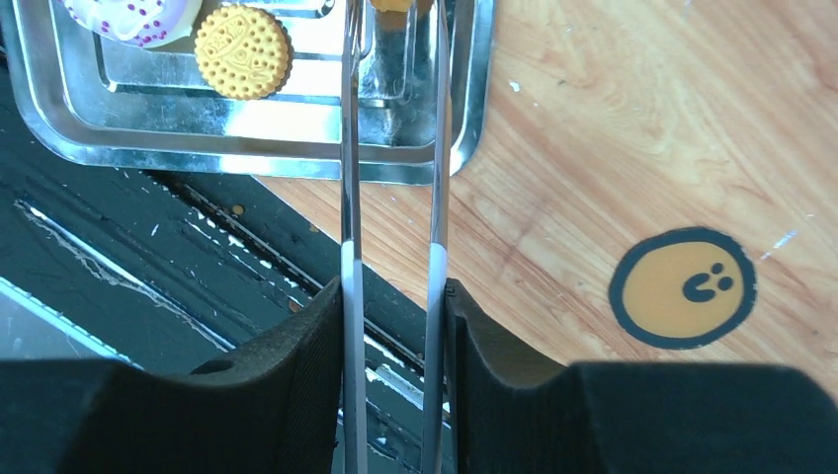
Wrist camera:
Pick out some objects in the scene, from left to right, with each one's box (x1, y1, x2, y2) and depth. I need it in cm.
metal tray: [0, 0, 495, 185]; 24.2 cm
round yellow biscuit: [195, 5, 290, 100]; 22.6 cm

